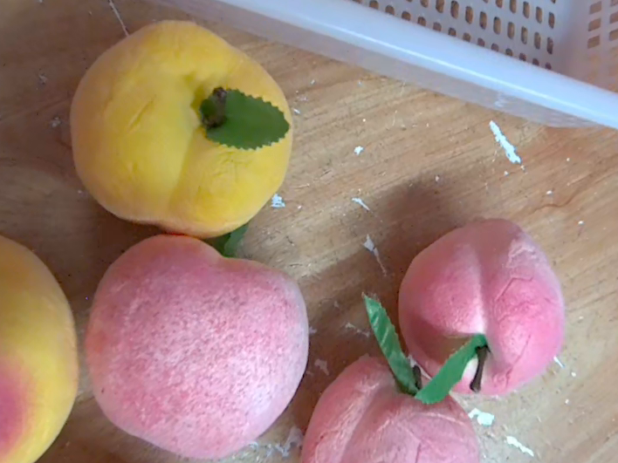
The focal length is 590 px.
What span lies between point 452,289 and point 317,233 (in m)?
0.077

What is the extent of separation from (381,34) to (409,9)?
132 millimetres

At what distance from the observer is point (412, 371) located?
9.28 inches

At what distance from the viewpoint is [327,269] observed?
0.291 meters

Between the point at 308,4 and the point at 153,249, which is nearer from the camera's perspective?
the point at 308,4

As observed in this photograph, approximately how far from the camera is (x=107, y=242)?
0.265 metres

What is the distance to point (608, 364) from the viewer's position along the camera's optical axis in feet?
1.082

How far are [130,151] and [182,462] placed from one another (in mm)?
133

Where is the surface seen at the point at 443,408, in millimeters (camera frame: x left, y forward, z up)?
(-56, 233, -67)

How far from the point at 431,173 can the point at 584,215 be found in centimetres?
10.4

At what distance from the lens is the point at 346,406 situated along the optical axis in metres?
0.236

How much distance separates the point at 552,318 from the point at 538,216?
0.105m

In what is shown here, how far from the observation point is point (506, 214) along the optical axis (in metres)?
0.322

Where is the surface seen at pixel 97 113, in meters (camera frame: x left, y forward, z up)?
(0.070, 0.208, 0.038)

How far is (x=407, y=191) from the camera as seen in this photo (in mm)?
307

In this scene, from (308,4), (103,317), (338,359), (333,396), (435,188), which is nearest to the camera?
(308,4)

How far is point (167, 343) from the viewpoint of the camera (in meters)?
0.199

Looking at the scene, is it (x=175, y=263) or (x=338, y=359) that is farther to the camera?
(x=338, y=359)

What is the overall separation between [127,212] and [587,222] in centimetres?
26.0

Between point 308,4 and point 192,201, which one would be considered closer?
point 308,4

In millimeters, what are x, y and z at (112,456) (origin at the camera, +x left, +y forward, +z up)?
(80, 257, -88)

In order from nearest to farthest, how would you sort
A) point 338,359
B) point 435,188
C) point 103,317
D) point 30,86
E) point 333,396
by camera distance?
point 103,317 < point 333,396 < point 30,86 < point 338,359 < point 435,188

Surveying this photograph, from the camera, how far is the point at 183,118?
21.4cm
